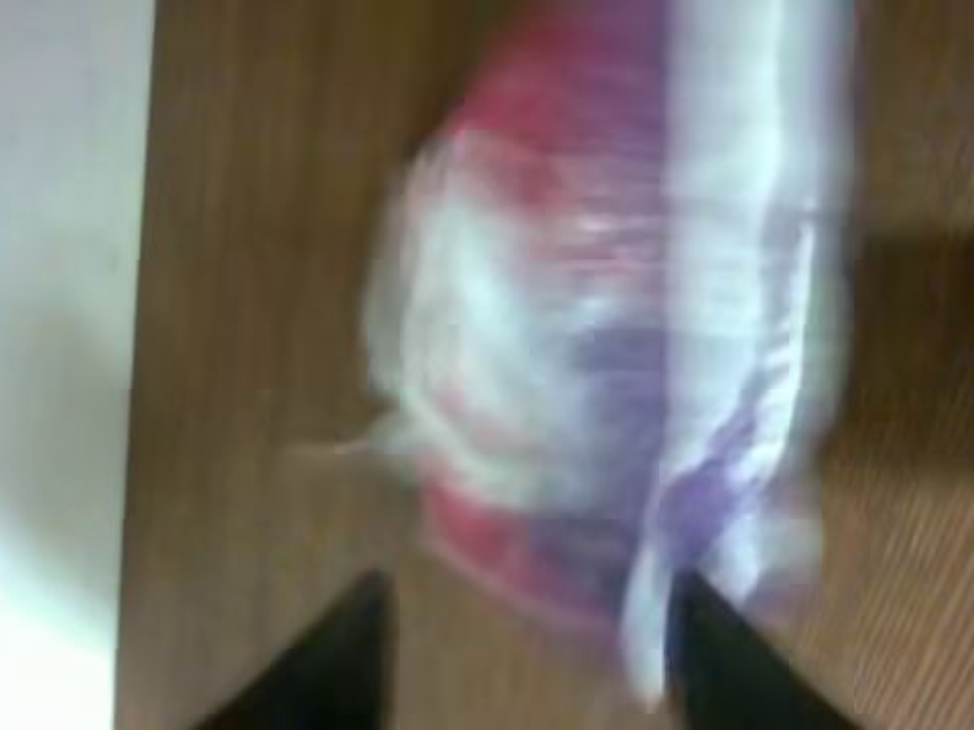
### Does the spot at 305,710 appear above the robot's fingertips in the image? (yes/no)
No.

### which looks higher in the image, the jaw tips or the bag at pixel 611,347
The bag at pixel 611,347.

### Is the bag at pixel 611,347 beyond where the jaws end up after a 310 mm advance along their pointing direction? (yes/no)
No.

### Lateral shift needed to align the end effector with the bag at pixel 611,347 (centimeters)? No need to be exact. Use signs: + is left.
-3

